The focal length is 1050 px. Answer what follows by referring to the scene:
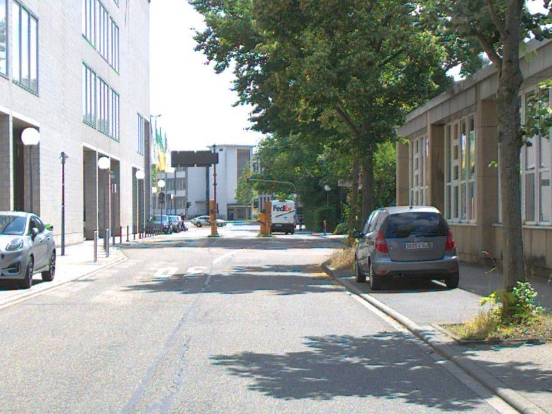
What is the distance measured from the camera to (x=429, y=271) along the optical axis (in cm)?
2066

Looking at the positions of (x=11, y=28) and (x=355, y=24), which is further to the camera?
(x=11, y=28)

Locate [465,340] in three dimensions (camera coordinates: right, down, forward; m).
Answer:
(2.18, 1.47, 12.12)

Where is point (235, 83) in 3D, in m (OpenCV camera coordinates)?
(-2.50, -7.31, 65.32)

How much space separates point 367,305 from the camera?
17667mm

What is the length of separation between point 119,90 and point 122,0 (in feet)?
21.1

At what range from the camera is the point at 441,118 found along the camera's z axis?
1329 inches

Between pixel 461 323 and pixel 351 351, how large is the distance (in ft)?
7.93

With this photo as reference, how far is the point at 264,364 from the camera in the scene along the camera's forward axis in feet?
35.0

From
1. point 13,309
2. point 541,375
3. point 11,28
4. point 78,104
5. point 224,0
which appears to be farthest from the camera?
point 224,0

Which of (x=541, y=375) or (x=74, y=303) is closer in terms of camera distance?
(x=541, y=375)

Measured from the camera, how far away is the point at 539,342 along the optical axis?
12.0 metres

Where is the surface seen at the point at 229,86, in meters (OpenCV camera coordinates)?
(-2.89, -7.13, 65.36)

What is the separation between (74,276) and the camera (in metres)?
26.6

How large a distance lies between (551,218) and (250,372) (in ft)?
46.8

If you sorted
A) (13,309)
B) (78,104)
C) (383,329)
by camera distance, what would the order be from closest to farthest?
(383,329) → (13,309) → (78,104)

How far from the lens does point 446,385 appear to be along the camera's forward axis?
9.50 m

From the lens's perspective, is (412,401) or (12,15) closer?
(412,401)

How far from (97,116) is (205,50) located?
701 centimetres

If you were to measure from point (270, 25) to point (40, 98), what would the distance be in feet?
60.8

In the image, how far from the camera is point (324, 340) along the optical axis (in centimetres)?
1278

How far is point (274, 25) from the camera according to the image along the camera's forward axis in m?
26.9

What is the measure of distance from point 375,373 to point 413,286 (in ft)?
37.6
